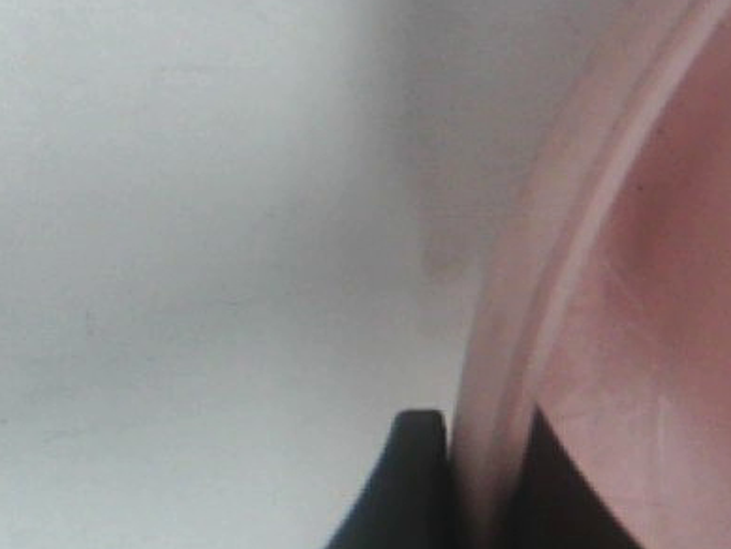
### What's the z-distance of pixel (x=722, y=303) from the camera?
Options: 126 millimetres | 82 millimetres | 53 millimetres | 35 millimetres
126 millimetres

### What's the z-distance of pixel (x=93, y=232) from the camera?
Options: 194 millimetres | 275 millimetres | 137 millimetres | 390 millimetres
137 millimetres

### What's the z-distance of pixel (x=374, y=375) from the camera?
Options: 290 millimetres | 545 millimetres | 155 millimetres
155 millimetres

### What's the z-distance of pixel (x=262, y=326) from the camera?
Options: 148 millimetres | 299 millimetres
148 millimetres

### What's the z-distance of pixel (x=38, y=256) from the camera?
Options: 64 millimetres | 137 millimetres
137 millimetres

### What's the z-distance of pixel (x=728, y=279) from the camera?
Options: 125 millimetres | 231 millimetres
125 millimetres

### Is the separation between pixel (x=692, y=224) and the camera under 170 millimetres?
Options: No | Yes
Yes

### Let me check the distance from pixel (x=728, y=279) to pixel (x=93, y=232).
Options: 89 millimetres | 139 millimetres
89 millimetres

